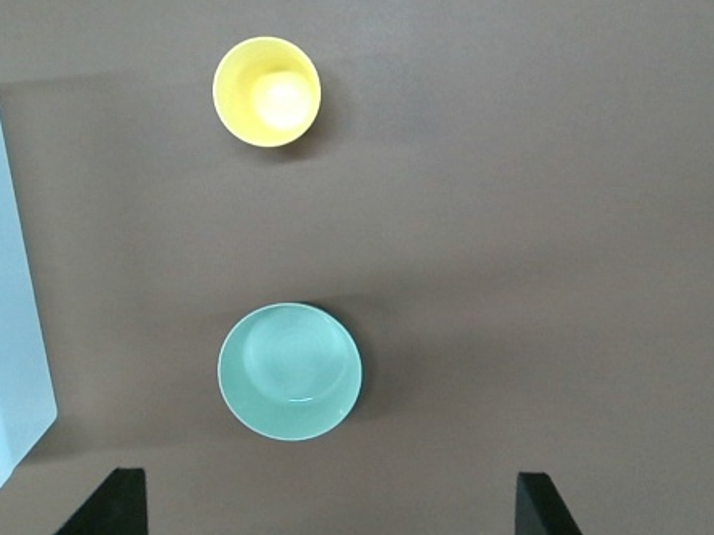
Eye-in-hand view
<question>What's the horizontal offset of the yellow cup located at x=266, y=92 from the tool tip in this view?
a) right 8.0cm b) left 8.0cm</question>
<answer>b) left 8.0cm</answer>
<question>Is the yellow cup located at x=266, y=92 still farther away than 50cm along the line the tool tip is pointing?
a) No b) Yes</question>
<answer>a) No</answer>
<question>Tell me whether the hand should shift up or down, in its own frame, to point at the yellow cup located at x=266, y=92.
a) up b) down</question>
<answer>a) up</answer>
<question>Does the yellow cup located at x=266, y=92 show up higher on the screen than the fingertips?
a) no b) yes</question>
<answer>b) yes</answer>
